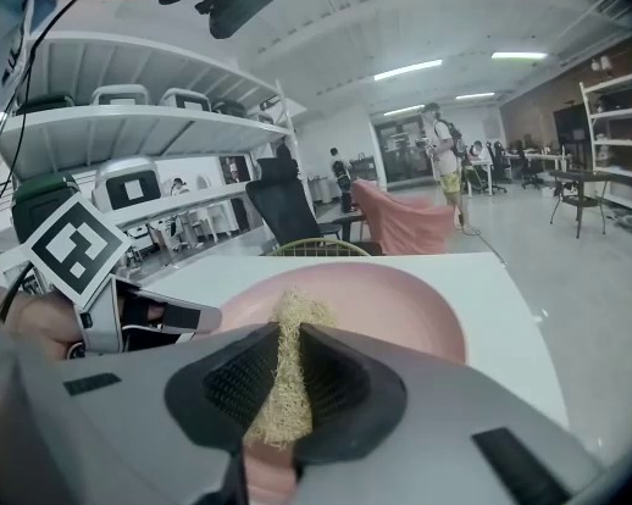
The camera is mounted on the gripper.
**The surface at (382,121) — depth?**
4.39 meters

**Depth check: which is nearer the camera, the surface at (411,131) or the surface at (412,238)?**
the surface at (412,238)

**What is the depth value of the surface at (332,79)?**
2.77 meters

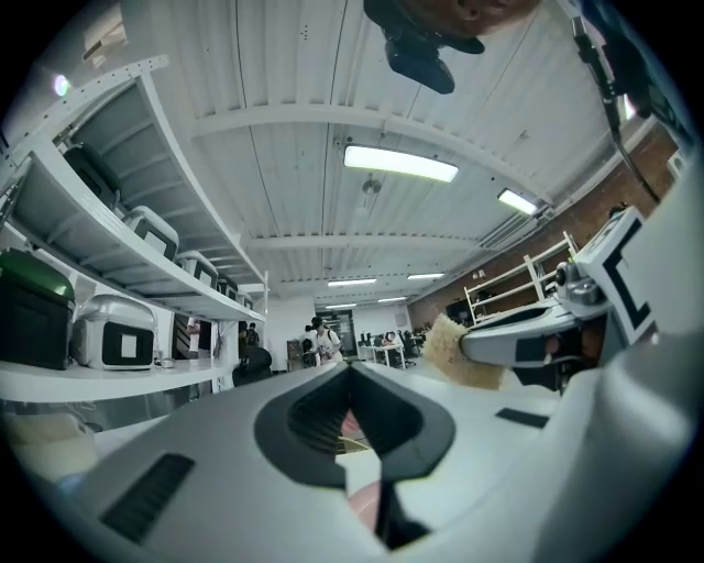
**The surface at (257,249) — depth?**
2.60 meters

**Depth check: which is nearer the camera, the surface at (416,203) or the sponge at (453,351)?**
the sponge at (453,351)

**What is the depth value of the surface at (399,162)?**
1.30 meters

